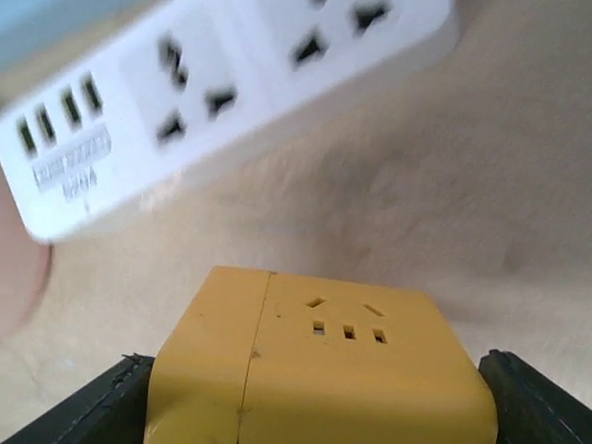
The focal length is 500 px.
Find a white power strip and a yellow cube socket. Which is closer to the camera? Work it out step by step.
White power strip: at (335, 5), depth ≈ 13.5 cm
Yellow cube socket: at (310, 397), depth ≈ 7.8 cm
Comparison: 7.8 < 13.5
Closer: yellow cube socket
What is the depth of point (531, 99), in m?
0.15
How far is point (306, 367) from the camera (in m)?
0.08
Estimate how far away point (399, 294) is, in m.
0.12
